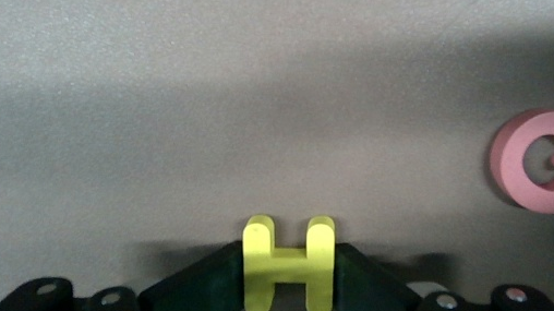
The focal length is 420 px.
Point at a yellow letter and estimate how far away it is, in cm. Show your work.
Pixel: (269, 264)
Opposite edges: (244, 265), (333, 265)
Span in pixels = 333 - 244 = 89 px
Real span ≈ 2.7 cm
Distance from the camera = focal length × real span / span in pixels = 420 × 2.7 / 89 = 12.7 cm
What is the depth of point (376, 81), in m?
0.14
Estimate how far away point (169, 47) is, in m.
0.13
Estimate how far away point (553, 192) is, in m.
0.13
